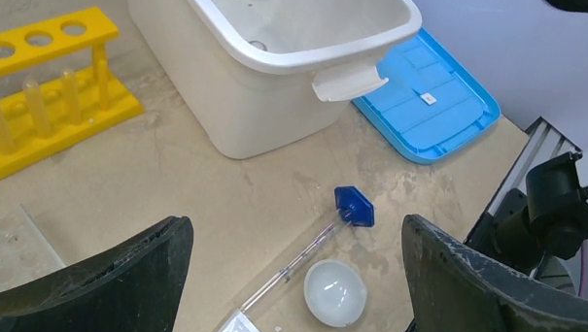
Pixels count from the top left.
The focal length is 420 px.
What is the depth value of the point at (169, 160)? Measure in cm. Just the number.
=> 46.0
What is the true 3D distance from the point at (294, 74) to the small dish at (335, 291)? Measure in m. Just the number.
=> 0.213
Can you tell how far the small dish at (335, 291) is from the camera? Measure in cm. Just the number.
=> 41.3
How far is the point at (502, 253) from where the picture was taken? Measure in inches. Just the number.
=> 19.5
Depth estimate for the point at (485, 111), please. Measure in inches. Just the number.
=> 25.9
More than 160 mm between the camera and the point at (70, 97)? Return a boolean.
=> true
